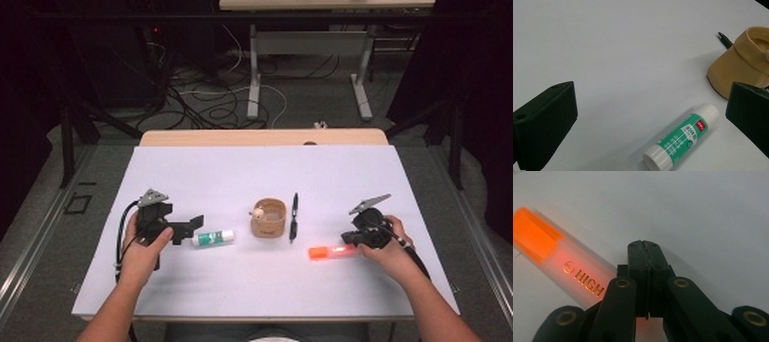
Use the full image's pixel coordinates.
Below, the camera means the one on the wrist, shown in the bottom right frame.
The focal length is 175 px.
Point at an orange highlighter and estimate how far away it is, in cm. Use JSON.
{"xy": [557, 256], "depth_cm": 11.9}
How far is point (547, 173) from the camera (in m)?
0.14
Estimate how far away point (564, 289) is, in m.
0.11
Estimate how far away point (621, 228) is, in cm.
12.1
